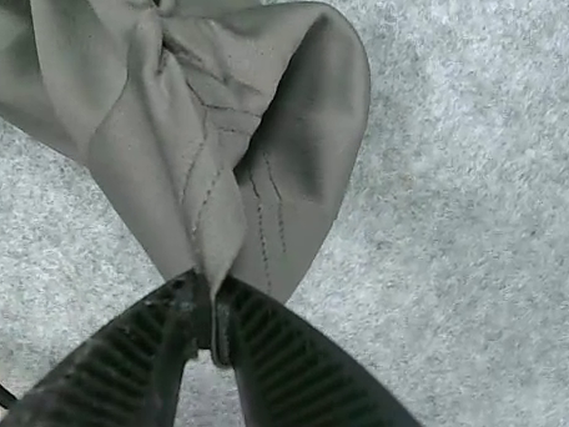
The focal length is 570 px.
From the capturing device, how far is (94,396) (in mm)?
91

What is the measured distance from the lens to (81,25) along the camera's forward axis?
0.174 metres

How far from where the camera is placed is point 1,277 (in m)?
0.241

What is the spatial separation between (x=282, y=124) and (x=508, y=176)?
12.4cm

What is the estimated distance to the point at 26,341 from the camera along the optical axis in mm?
253

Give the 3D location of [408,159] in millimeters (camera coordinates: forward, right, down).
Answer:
(255, 55, -24)

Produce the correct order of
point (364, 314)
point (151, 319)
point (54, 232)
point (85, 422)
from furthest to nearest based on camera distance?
point (364, 314) → point (54, 232) → point (151, 319) → point (85, 422)

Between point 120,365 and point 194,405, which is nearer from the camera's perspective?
point 120,365

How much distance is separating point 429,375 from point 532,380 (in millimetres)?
58

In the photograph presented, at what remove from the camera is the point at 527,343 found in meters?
0.302

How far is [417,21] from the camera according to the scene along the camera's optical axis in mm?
236

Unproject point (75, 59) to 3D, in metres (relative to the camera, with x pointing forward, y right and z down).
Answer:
(0.175, -0.066, -0.049)

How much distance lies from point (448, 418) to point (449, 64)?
18.5 cm

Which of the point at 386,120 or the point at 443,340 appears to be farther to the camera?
the point at 443,340

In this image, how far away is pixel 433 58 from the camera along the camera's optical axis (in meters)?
0.242

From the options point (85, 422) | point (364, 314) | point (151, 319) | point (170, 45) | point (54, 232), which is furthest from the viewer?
point (364, 314)

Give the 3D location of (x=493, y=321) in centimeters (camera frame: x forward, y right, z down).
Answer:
(29.3, 10.4, 5.4)

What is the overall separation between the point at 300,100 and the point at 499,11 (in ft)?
0.340

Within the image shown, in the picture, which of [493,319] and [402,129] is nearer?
[402,129]

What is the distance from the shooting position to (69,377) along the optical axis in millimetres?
94

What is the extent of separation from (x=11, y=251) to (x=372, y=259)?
0.162 meters

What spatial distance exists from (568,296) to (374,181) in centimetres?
12.2

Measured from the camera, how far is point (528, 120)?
0.852 ft
